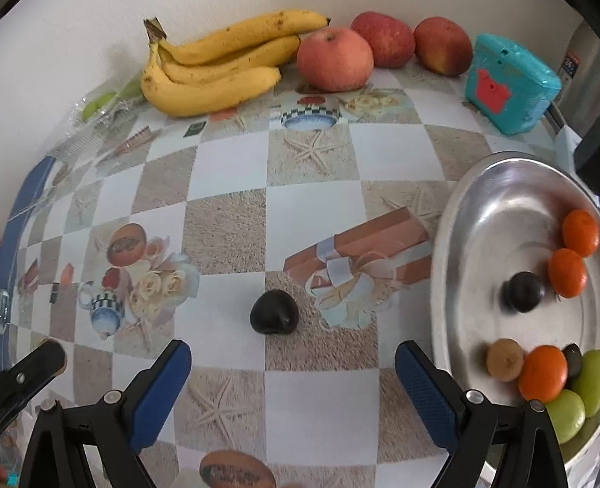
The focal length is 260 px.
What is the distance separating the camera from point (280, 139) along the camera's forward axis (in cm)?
20.0

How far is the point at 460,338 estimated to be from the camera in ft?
0.413

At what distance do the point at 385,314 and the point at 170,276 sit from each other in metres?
0.149

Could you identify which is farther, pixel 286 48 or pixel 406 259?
pixel 286 48

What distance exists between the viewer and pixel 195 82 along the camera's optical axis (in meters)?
0.229

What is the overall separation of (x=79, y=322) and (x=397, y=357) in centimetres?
26.4

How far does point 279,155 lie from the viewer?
19.3 cm

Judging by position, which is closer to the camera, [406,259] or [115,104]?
[406,259]

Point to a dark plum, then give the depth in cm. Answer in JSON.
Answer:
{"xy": [274, 312], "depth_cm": 13.1}

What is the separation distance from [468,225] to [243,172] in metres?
0.165

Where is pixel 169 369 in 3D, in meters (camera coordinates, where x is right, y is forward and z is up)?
(-0.049, 0.080, -0.046)

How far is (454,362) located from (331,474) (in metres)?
0.099

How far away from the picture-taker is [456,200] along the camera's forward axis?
12.6 cm

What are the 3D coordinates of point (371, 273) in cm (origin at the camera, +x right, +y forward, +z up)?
(4.3, 15.0, -1.7)

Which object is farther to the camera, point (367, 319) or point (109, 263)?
point (109, 263)

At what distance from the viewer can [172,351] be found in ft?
0.286

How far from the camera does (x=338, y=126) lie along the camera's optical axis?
0.198 m

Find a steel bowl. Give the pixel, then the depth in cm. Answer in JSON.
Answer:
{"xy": [482, 200], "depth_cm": 14.1}

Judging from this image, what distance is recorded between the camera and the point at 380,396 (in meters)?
0.122

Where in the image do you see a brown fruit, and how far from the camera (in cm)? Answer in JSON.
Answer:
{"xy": [503, 359], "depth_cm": 9.9}

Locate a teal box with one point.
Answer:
(511, 83)
